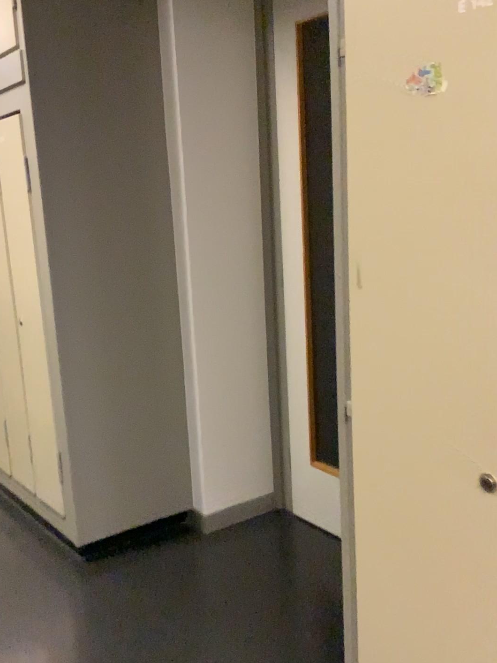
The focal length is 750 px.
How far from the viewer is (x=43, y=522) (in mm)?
3338

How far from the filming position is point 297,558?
9.68 ft

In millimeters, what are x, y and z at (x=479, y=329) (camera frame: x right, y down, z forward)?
(379, -3, 1250)

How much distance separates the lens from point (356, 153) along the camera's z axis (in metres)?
1.43

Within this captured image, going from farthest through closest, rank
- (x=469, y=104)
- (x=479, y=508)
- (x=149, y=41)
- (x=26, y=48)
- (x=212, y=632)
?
(x=149, y=41) > (x=26, y=48) > (x=212, y=632) > (x=479, y=508) > (x=469, y=104)

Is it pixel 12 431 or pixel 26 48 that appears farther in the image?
pixel 12 431

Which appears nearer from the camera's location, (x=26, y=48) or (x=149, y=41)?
(x=26, y=48)

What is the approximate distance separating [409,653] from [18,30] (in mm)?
2384

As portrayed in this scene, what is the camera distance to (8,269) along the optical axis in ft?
10.3

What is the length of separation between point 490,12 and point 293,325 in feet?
6.77

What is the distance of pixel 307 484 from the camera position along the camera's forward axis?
10.4 ft

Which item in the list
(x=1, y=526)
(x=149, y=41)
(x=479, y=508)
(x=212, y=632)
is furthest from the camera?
(x=1, y=526)

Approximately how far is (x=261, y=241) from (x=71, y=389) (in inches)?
39.5

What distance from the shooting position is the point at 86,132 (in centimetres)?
277

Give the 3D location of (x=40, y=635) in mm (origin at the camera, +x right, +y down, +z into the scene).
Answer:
(-697, 1018, 2470)

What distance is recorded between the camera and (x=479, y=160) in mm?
1202

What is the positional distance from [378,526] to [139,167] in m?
1.89

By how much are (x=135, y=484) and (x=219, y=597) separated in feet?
2.10

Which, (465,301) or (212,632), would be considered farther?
(212,632)

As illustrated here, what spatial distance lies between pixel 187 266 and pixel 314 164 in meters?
0.64

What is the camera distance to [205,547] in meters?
3.07

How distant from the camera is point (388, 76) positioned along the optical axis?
1.33 m

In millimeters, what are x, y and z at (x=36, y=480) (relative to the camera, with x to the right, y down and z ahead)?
(-933, 658, 3265)
